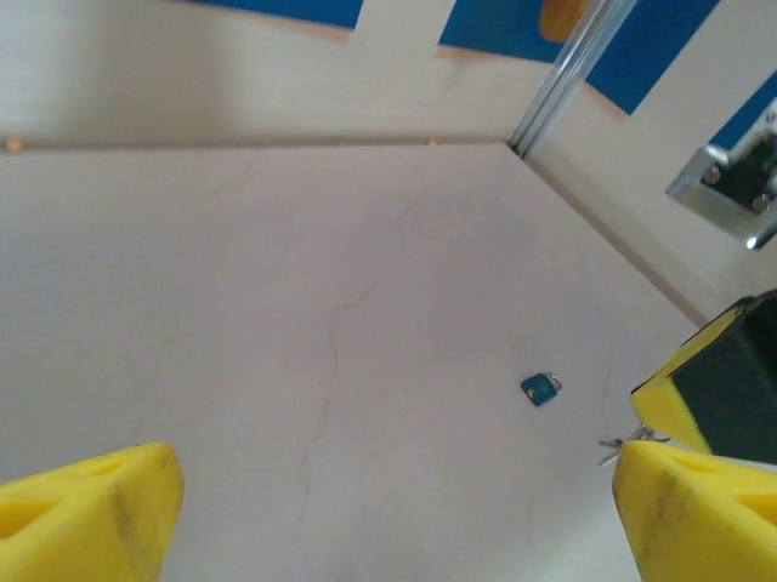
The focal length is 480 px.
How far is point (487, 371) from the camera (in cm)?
42.1
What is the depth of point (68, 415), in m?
0.275
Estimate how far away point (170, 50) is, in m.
0.425
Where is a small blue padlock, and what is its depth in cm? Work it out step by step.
Location: (543, 387)
Edges: (534, 374), (550, 399)
Span in the image = sqrt((550 - 534)^2 + (399 - 374)^2) = 30 px
Actual span: about 2.5 cm
Depth = focal length * actual span / span in the image = 480 * 2.5 / 30 = 40.0 cm
